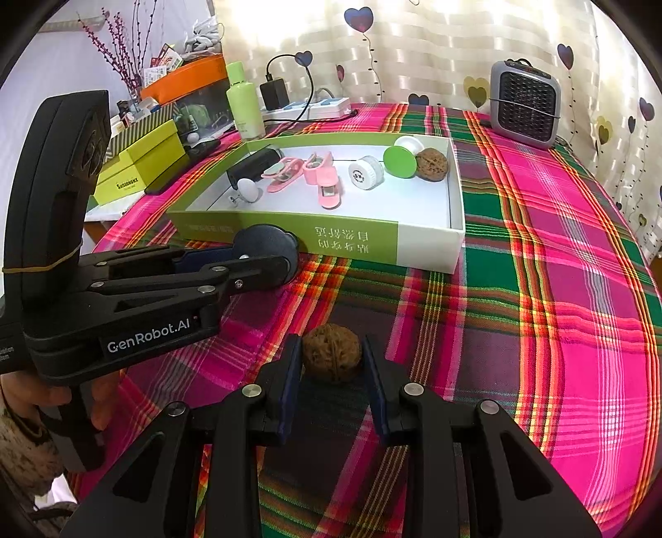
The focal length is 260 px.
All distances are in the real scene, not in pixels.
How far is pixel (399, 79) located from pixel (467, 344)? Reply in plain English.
My estimate is 0.546 m.

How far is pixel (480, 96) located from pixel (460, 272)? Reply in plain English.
My estimate is 0.501 m.

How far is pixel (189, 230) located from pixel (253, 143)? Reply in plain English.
My estimate is 0.145 m.

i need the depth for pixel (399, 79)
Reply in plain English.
I'd say 0.404 m.

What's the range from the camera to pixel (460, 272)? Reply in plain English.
Roughly 0.146 m.

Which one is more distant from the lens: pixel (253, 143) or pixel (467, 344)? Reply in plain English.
Farther: pixel (253, 143)

